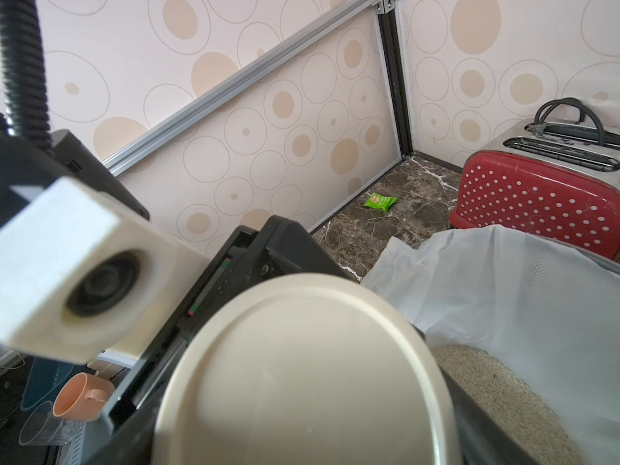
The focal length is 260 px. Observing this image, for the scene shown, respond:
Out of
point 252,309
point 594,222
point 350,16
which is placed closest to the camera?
point 252,309

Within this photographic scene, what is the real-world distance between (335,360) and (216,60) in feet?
2.024

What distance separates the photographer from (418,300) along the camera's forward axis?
285 mm

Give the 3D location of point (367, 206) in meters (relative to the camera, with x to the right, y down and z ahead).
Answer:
(0.171, -0.072, 0.772)

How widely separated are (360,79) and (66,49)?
24.48 inches

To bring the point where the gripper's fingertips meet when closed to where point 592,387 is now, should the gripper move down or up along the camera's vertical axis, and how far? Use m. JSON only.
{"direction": "down", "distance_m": 0.096}

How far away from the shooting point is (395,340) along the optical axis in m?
0.077

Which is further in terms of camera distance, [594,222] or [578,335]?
[594,222]

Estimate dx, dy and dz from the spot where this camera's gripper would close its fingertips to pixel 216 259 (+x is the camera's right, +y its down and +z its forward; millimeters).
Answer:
(-49, -37, 40)

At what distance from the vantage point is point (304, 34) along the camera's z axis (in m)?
0.572

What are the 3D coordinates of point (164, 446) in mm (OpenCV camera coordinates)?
(-38, 52, 68)

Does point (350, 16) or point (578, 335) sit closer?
point (578, 335)

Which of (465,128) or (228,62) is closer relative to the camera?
(228,62)

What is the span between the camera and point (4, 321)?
1.95 inches

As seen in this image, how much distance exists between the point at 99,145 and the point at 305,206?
20.33 inches

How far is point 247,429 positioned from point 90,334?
0.047m

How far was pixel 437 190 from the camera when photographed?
0.710 meters

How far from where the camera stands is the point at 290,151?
0.711 m

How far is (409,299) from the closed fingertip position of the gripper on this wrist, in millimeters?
219

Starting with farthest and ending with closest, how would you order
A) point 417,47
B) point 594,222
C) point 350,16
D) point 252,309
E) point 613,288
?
1. point 417,47
2. point 350,16
3. point 594,222
4. point 613,288
5. point 252,309

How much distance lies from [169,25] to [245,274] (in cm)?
56.0

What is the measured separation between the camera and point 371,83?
0.735m

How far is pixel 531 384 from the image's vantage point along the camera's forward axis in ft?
1.226

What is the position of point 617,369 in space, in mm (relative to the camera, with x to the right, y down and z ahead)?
(278, 115, 236)

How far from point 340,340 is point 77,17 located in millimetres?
624

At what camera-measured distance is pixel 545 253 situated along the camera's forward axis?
0.250 m

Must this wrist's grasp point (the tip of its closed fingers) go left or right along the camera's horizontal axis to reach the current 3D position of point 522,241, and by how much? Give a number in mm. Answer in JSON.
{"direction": "right", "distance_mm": 211}
